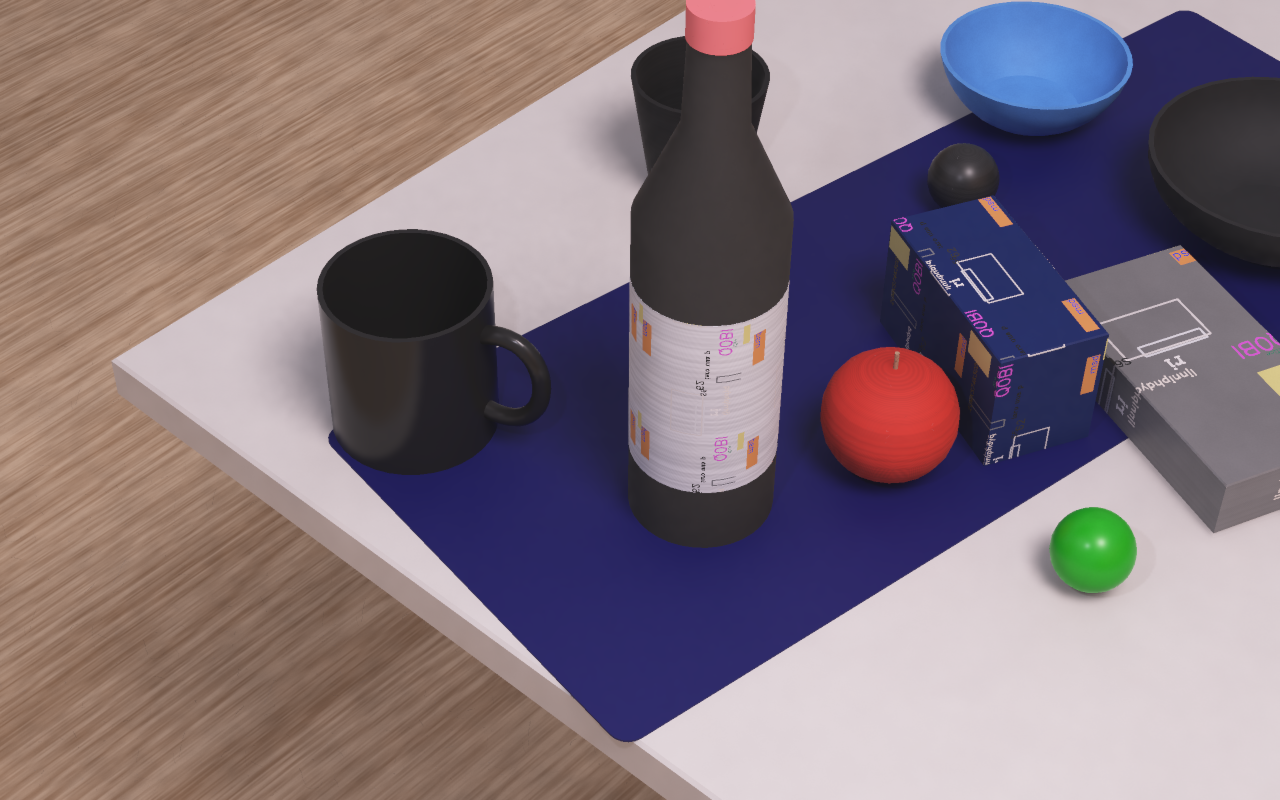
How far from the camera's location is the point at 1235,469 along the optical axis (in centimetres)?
111.0

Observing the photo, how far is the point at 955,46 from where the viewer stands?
54.91 inches

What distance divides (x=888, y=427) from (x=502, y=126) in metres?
0.395

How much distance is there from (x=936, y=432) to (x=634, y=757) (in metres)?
0.230

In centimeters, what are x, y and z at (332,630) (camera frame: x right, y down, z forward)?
(-28.2, 21.2, 200.7)

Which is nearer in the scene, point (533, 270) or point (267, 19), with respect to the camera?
point (533, 270)

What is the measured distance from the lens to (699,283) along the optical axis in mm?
996

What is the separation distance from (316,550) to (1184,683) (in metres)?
1.174

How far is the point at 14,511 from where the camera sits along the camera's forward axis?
211.4 centimetres

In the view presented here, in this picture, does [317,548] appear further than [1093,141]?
Yes

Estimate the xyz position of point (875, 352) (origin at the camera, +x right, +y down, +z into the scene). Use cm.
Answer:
(12.2, -2.5, 113.1)

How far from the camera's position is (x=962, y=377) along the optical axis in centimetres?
115.7

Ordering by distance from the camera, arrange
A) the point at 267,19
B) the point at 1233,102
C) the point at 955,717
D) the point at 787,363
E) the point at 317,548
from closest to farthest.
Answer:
1. the point at 955,717
2. the point at 787,363
3. the point at 1233,102
4. the point at 317,548
5. the point at 267,19

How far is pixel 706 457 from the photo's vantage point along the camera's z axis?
107.1 cm

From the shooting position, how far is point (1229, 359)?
1172 mm

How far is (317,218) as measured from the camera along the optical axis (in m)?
2.451

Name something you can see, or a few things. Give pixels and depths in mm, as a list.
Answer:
- bottle (708, 302): 1003 mm
- box (994, 327): 1128 mm

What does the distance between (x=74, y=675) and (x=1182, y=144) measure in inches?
44.31
